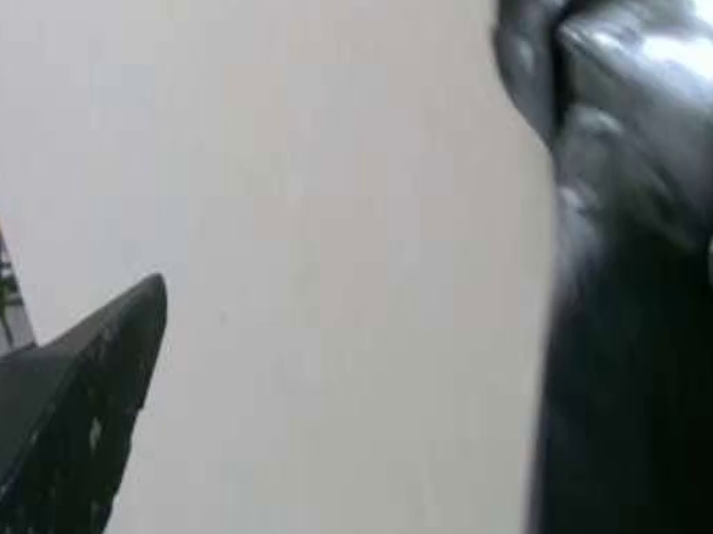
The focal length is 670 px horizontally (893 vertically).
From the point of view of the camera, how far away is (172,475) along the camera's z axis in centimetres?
48.9

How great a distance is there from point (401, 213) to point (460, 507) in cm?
9.4

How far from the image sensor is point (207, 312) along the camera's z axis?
0.42 m

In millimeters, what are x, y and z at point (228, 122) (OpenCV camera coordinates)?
(-70, -60, 372)

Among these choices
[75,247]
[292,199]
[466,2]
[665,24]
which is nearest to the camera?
[665,24]

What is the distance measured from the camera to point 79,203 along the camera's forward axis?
0.58 meters

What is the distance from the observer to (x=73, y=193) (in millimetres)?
583

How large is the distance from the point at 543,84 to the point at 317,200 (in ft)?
0.51

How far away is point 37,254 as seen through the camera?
672 millimetres

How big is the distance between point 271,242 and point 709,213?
243 millimetres

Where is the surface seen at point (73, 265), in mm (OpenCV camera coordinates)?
(-248, -2, 605)

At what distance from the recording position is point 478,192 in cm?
24.7

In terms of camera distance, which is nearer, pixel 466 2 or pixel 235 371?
pixel 466 2

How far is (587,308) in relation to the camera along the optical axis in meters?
0.17

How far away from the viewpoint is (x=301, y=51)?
12.33 inches

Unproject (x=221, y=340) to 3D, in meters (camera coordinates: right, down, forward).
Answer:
(-0.080, 0.032, 0.408)

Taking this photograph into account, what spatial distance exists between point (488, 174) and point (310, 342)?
0.13 m

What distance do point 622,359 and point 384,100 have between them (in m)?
0.14

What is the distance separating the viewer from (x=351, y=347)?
0.32 m

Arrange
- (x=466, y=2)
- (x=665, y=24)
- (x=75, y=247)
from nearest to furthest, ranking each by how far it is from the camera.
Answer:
(x=665, y=24), (x=466, y=2), (x=75, y=247)

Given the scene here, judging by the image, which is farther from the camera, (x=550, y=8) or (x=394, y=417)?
(x=394, y=417)

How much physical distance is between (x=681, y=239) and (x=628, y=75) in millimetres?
31

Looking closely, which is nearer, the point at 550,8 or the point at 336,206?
the point at 550,8
